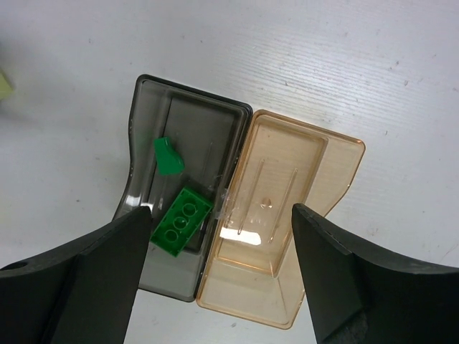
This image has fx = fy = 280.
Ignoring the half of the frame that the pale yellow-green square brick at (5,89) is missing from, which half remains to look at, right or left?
Left.
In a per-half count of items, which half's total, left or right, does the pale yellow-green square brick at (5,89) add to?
Left.
